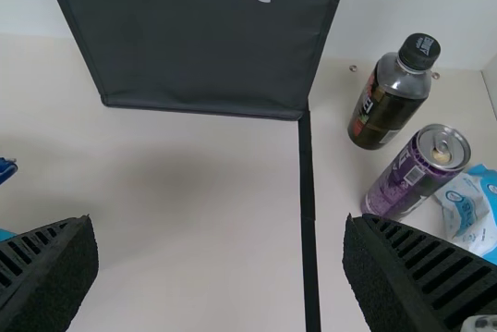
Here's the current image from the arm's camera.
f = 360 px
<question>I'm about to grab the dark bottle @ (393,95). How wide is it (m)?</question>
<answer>0.071 m.</answer>
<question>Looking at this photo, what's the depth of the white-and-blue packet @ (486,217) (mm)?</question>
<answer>416 mm.</answer>
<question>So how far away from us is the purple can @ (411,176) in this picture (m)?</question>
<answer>0.371 m.</answer>
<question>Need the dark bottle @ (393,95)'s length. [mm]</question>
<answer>167 mm.</answer>
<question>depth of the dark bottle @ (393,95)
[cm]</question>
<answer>42.9 cm.</answer>
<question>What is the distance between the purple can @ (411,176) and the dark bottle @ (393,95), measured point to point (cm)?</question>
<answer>11.6 cm.</answer>
